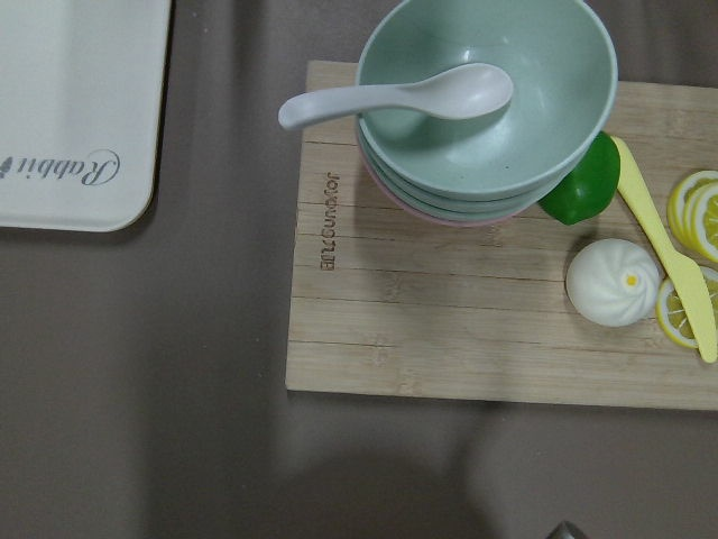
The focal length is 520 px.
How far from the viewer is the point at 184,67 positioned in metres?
0.39

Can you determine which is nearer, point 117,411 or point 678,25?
point 117,411

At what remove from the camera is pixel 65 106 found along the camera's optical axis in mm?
383

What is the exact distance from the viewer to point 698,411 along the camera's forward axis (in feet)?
1.22

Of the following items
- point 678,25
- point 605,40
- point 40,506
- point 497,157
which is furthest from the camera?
point 678,25

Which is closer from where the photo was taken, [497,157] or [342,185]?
[497,157]

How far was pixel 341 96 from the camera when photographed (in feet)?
0.89

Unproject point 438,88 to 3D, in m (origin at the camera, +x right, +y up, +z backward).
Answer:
(0.046, 0.107, -0.310)

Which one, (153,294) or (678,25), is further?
(678,25)

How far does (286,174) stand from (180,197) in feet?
0.26

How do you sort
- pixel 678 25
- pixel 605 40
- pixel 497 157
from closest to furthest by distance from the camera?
pixel 605 40 < pixel 497 157 < pixel 678 25

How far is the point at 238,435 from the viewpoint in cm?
36.0

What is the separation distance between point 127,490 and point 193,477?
0.04 m

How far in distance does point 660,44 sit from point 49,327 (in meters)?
0.50

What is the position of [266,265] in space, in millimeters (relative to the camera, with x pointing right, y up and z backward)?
(-68, 2, -374)

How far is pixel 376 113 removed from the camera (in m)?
0.30

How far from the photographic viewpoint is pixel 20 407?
35.8cm

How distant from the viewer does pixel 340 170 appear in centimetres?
37.0

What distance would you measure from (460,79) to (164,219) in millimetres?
226

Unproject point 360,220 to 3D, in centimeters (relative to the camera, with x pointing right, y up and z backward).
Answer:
(0.0, 3.3, -36.7)

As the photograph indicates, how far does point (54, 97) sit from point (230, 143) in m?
0.14

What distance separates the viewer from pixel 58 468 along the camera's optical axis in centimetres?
35.4

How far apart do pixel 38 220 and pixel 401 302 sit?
0.873ft
